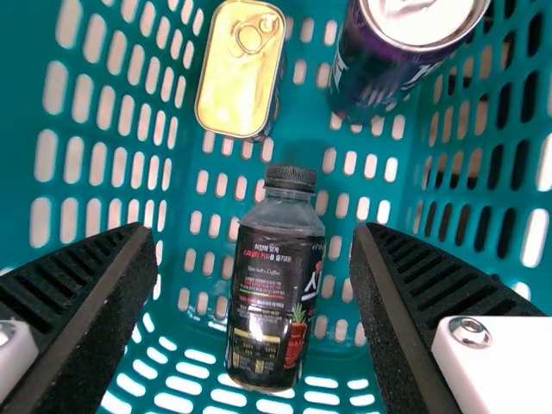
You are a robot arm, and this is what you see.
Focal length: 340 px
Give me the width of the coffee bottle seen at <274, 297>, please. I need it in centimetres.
Around 6.1 centimetres.

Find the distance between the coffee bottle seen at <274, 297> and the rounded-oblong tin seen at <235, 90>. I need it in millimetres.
Around 153 millimetres.

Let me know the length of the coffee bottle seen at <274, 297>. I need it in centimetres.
Around 16.0 centimetres.

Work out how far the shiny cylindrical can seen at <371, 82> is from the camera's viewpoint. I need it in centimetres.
Around 18.7 centimetres.

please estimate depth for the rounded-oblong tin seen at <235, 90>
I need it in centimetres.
Around 25.0 centimetres.

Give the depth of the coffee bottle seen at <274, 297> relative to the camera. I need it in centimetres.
Around 23.2 centimetres.

